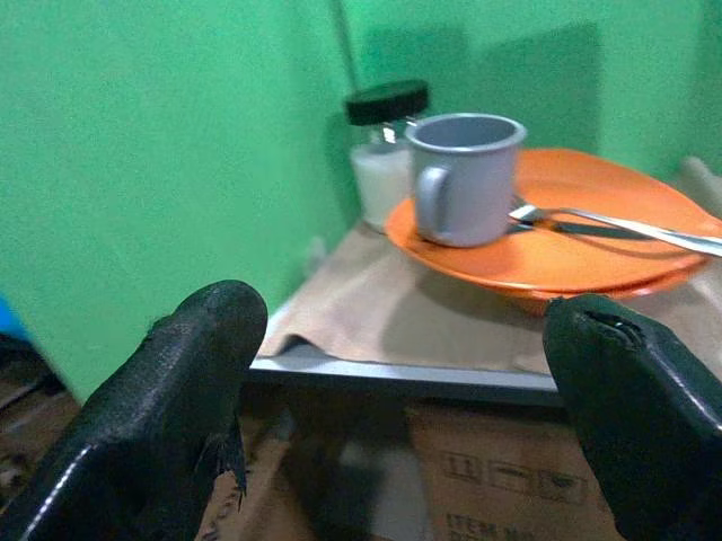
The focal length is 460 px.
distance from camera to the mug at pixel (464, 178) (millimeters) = 309
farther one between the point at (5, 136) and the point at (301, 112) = point at (301, 112)
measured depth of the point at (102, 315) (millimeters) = 294
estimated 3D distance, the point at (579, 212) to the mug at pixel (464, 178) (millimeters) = 98
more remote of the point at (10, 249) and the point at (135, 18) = point at (135, 18)
